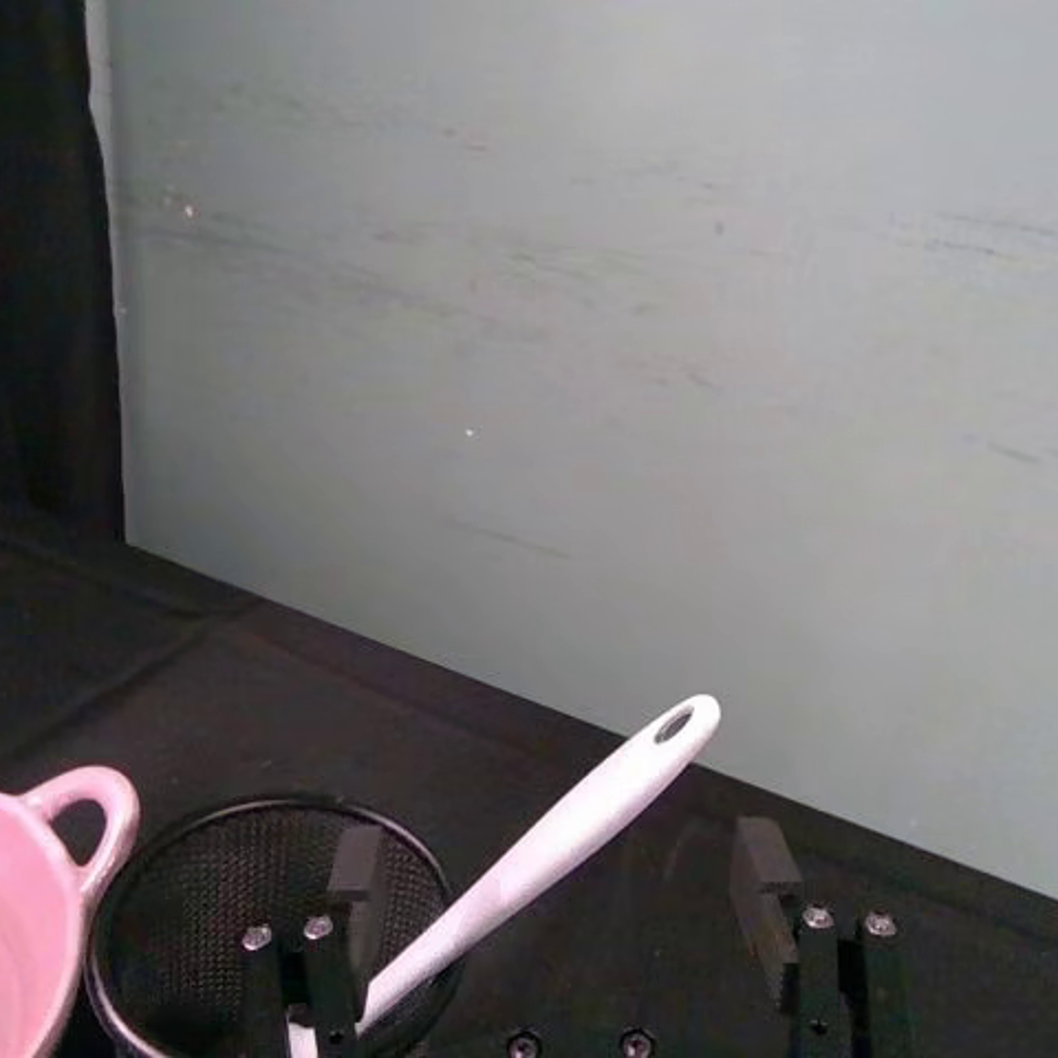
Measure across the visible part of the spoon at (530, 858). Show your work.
Physical size ≈ 1.3 cm
Edges: (517, 844), (554, 885)
Size in pixels = √((554 − 517)² + (885 − 844)²) = 55 px
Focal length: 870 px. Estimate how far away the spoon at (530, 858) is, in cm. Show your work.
Distance from the camera = focal length × physical size ÷ size in pixels = 870 × 1.3 ÷ 55 = 20.6 cm
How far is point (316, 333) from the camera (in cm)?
82.7
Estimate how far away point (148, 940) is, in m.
0.22
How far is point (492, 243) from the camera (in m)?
0.73
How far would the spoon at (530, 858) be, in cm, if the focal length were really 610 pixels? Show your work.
Distance from the camera = focal length × physical size ÷ size in pixels = 610 × 1.3 ÷ 55 = 14.4 cm
